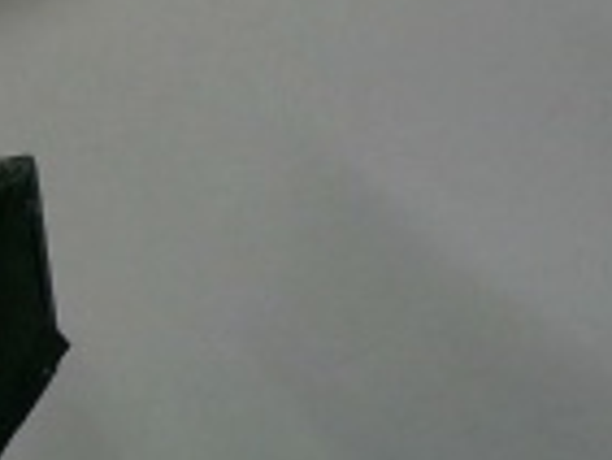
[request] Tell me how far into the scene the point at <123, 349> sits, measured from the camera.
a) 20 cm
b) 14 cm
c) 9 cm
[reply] b
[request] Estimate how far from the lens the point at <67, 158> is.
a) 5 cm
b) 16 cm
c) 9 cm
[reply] b
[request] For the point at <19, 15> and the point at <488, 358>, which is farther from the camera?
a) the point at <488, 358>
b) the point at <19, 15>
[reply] b
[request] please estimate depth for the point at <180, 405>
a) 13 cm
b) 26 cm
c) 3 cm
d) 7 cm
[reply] a
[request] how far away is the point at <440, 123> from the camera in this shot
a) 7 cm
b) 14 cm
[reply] b
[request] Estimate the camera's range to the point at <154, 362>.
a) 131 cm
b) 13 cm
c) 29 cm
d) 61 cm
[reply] b
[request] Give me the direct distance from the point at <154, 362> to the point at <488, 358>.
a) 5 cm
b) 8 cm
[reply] a
